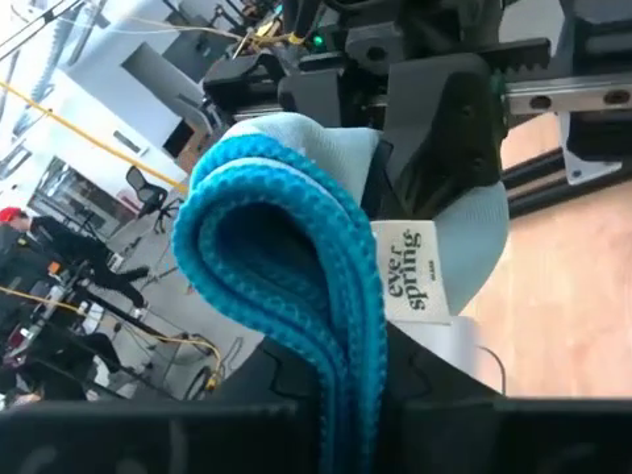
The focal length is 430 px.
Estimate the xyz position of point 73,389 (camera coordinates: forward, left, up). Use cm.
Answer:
(266.3, 159.3, -99.7)

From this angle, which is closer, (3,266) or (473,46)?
(473,46)

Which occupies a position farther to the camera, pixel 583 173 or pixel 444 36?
pixel 583 173

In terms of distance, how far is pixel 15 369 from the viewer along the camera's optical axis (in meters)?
2.520

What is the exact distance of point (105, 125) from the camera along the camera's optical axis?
195.49 inches

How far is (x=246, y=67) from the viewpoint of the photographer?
18.7 centimetres

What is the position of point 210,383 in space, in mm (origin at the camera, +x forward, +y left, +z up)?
(2581, 657, -907)

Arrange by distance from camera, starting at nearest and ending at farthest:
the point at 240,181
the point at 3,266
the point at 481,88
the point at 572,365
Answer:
the point at 240,181, the point at 481,88, the point at 572,365, the point at 3,266

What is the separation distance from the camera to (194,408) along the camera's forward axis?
34 mm

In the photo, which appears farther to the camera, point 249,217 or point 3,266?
point 3,266

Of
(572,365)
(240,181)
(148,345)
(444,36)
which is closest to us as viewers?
(240,181)

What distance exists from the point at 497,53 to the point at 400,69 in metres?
0.034

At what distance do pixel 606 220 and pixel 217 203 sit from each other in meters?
0.497

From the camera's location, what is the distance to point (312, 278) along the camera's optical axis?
77 millimetres

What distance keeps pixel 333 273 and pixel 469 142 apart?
0.352 feet

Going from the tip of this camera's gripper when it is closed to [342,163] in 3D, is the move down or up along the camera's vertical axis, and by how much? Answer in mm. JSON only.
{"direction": "up", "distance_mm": 41}

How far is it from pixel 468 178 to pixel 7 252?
2908 mm

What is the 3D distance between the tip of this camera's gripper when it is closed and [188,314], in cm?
358.5

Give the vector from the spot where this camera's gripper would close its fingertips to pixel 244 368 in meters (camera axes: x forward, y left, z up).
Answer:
(-0.043, 0.014, -0.001)

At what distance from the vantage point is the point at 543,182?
0.523 m

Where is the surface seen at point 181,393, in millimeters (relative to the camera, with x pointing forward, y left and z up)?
(2720, 886, -1022)

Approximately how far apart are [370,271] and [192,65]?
456.4cm

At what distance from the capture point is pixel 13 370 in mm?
2519

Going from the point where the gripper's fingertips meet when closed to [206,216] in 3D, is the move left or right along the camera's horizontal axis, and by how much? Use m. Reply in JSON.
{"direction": "left", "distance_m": 0.020}

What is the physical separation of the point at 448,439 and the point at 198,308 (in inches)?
139.62

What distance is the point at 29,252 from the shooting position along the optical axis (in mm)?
2446

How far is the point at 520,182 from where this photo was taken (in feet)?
1.799
